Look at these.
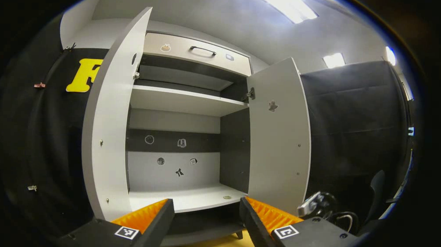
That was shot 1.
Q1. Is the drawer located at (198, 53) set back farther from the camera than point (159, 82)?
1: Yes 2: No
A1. 2

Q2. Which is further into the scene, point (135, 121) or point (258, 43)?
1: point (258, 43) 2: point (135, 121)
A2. 1

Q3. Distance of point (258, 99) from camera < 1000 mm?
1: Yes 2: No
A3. 1

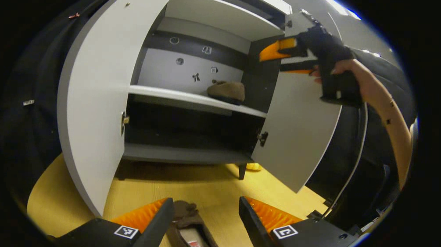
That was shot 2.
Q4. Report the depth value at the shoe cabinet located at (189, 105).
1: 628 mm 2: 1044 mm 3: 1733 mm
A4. 1

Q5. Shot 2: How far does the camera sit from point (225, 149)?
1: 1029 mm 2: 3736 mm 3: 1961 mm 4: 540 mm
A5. 4

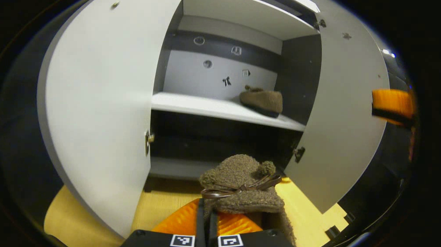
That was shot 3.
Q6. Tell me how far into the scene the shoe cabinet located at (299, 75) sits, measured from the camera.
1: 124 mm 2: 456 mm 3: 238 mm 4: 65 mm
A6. 2

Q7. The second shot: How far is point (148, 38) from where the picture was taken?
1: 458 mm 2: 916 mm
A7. 1

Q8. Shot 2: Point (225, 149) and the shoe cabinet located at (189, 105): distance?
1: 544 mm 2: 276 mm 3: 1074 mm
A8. 2

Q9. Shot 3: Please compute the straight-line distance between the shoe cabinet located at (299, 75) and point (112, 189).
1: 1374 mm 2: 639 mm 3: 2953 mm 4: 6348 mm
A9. 2

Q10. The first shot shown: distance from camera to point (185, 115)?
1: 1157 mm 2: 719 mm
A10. 2

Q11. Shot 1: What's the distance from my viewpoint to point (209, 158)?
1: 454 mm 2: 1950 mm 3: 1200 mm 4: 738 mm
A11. 4

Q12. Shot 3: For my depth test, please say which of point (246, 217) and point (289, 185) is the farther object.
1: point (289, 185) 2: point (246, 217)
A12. 1

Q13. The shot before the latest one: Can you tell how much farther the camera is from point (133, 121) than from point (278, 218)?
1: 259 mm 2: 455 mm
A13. 2

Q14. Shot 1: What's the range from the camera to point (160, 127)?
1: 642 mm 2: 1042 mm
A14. 1

